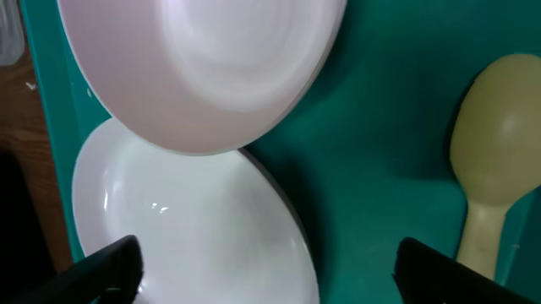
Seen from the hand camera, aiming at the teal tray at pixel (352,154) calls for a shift up.
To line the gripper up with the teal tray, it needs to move 4.0 centimeters right.
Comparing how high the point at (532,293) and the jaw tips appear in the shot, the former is lower.
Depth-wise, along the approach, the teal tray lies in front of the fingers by 4.6 centimeters.
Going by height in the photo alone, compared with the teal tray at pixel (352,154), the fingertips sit lower.
